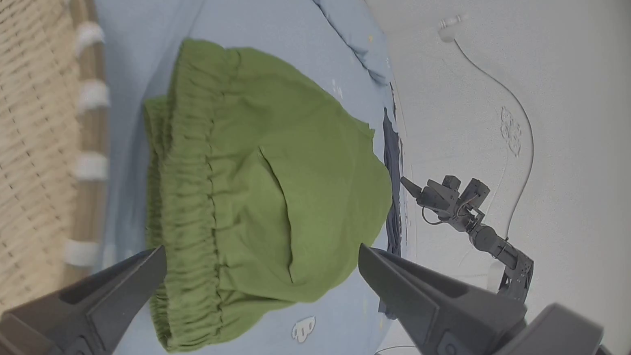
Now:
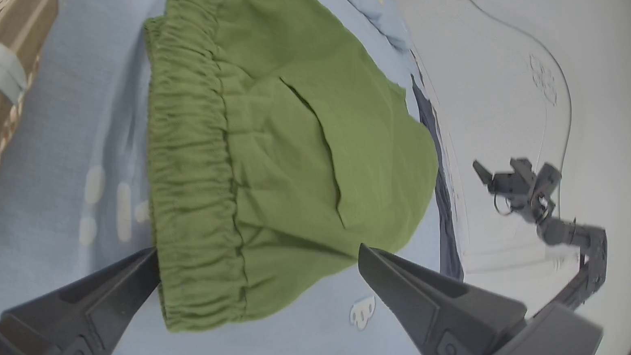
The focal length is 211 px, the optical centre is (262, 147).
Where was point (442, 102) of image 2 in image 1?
[409, 134]
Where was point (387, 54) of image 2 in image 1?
[366, 90]
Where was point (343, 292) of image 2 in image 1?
[287, 316]
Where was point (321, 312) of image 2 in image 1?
[269, 332]
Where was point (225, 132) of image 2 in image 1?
[214, 229]
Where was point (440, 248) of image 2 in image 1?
hidden
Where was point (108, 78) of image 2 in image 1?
[113, 161]
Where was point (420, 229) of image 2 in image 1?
hidden
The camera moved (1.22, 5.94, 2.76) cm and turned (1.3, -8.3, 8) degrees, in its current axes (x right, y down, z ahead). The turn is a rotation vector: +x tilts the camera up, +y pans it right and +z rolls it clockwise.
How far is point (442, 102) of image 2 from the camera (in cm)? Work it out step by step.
Match in image 1: (409, 134)
Lens distortion: too large to triangulate
Depth ≈ 79.0 cm
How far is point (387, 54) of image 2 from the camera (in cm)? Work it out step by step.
Match in image 1: (366, 90)
Lens distortion: too large to triangulate
Depth ≈ 53.2 cm
